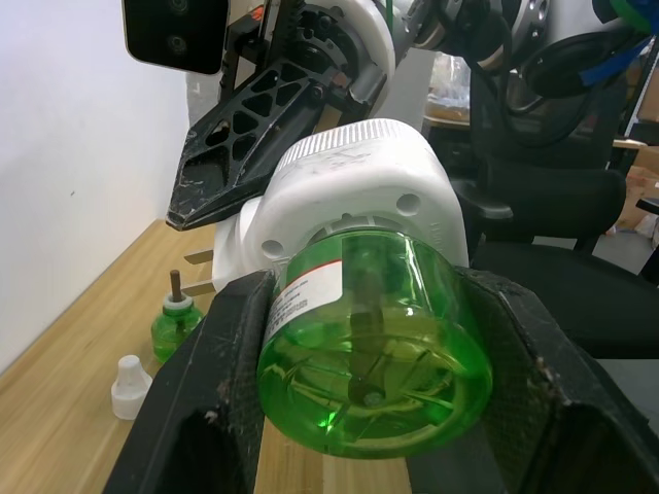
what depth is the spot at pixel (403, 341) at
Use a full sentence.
The spot at pixel (403, 341) lies at roughly 6.7 cm from the camera.
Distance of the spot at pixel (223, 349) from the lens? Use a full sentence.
The estimated depth of the spot at pixel (223, 349) from the camera is 6.5 cm.
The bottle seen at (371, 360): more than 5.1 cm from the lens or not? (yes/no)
Yes
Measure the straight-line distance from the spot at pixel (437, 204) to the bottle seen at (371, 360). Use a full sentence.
A straight line from the spot at pixel (437, 204) to the bottle seen at (371, 360) would be 3.9 cm long.
